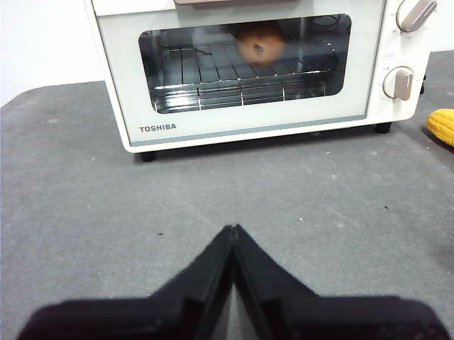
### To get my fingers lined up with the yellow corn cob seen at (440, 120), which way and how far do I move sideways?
My estimate is 25.8 cm right.

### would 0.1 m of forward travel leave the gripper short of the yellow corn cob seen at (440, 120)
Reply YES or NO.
YES

